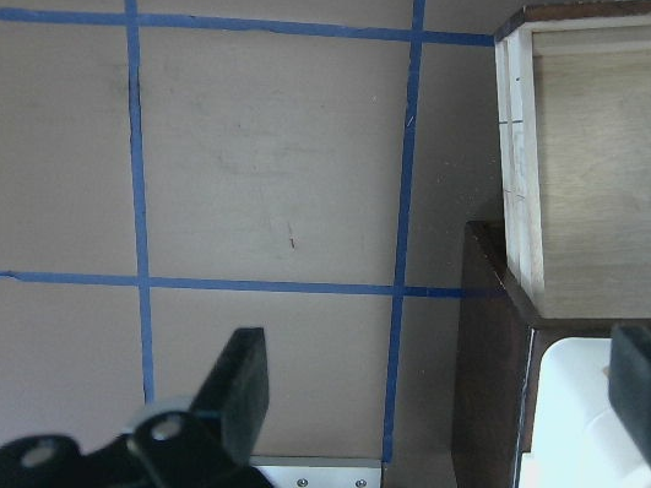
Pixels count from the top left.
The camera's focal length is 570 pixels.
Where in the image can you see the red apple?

not found

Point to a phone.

phone not found

